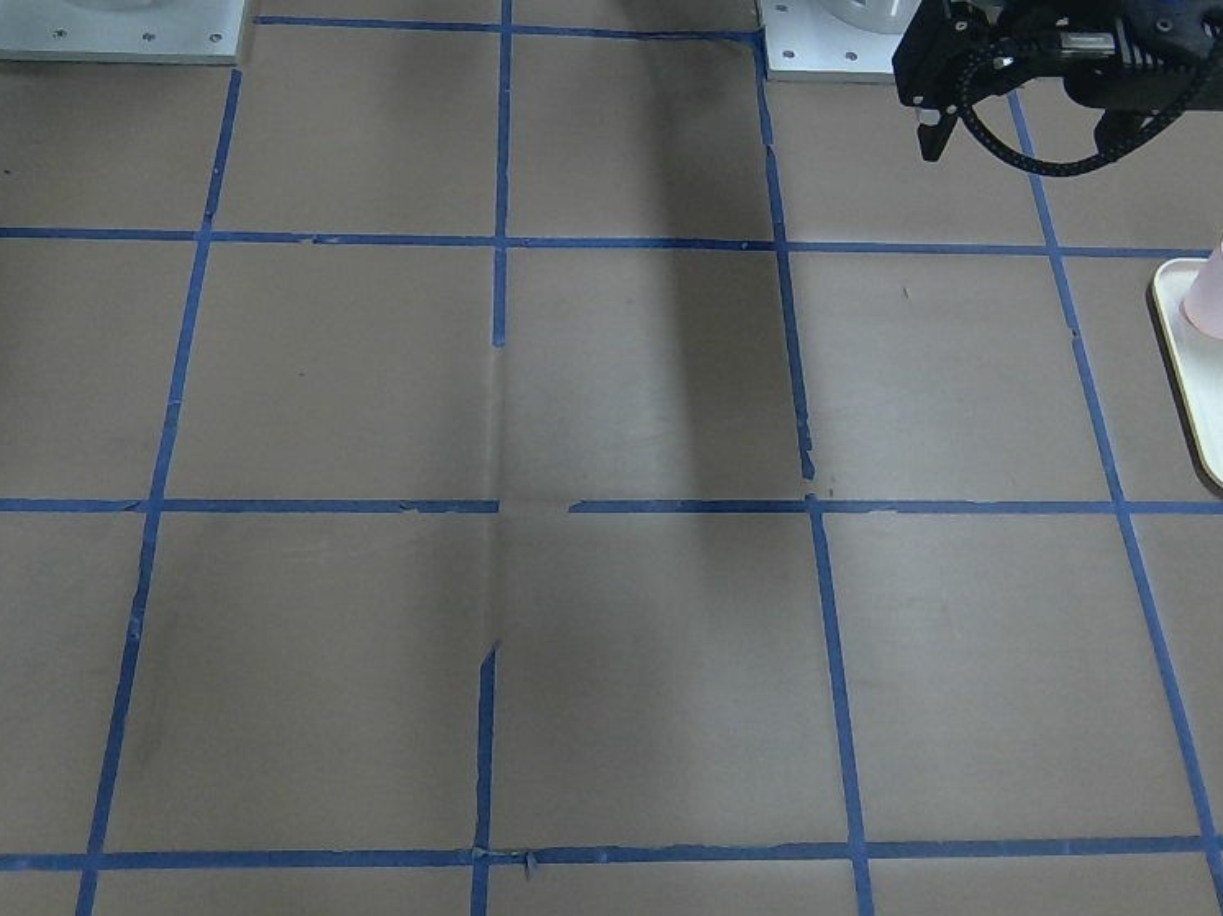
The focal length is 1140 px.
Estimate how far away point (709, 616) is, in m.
0.819
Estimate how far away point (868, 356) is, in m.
0.937
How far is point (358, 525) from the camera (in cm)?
83.8
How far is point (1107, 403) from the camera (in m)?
0.916
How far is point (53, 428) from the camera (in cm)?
86.8
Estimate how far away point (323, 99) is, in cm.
104.0
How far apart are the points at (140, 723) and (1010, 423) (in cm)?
67.8
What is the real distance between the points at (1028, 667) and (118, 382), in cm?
71.3
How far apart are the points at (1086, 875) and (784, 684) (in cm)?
22.3
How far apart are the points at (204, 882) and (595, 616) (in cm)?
30.2
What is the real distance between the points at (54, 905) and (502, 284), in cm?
53.2
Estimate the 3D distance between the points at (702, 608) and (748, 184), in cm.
38.7
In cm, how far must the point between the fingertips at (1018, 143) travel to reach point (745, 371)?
37.4
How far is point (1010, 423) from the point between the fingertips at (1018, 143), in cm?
38.3
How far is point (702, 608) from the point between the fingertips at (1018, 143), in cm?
40.6
